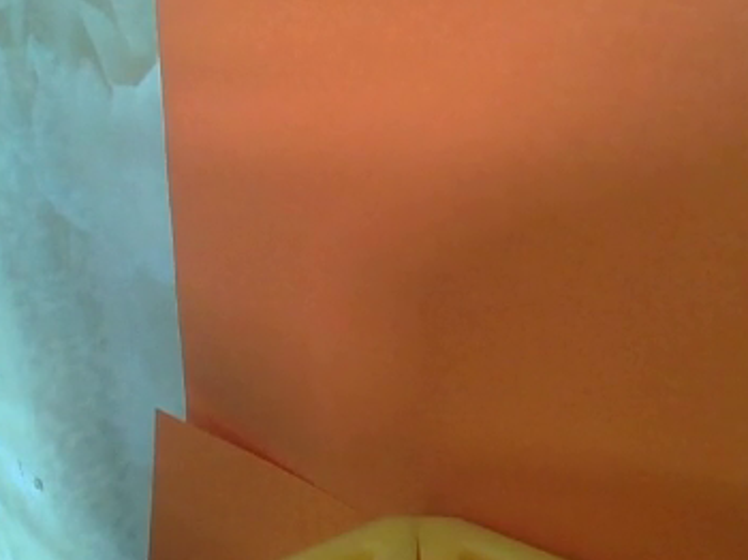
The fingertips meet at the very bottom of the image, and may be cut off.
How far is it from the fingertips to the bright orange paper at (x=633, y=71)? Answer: 2.3 in.
